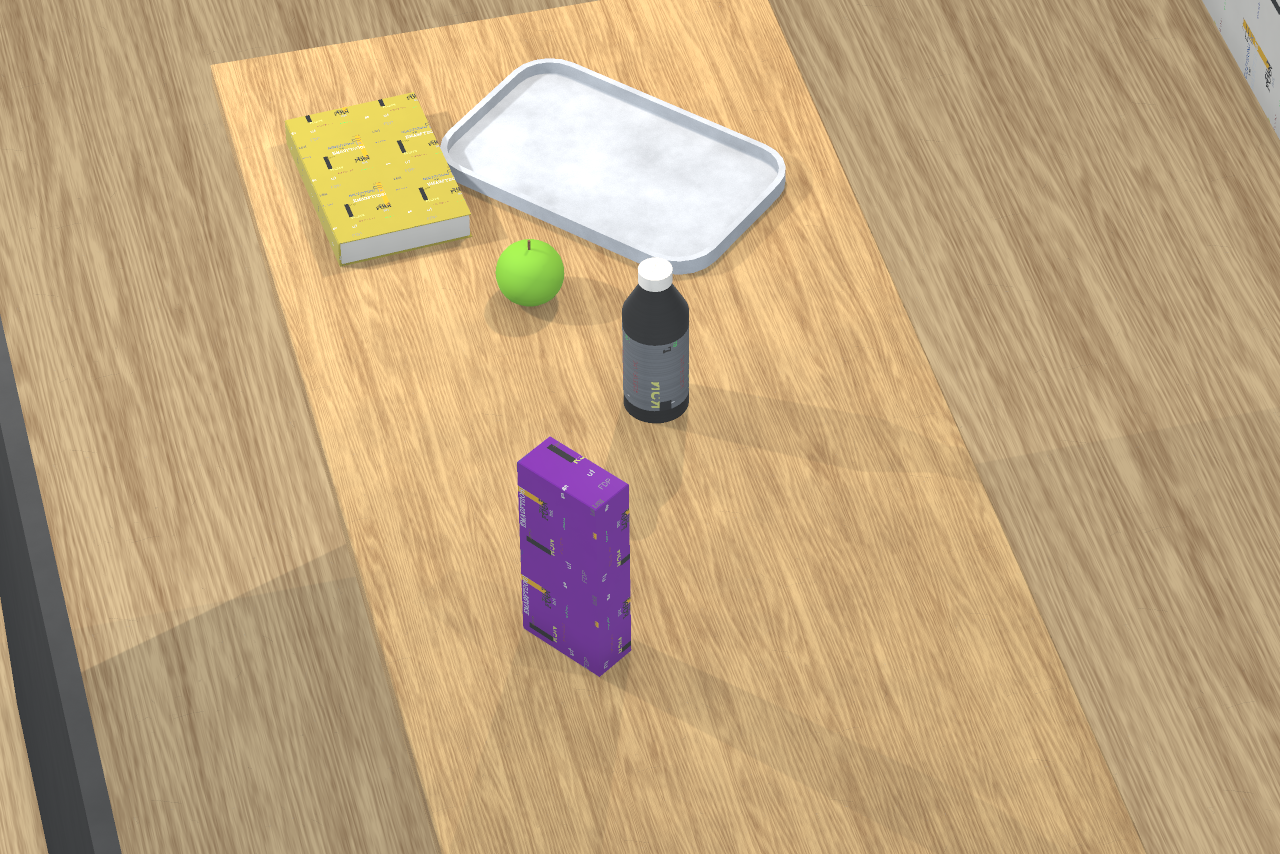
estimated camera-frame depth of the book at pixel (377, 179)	4.1m.
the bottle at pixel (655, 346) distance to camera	3.9m.
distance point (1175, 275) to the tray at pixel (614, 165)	1.3m.
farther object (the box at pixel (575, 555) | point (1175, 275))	Point (1175, 275).
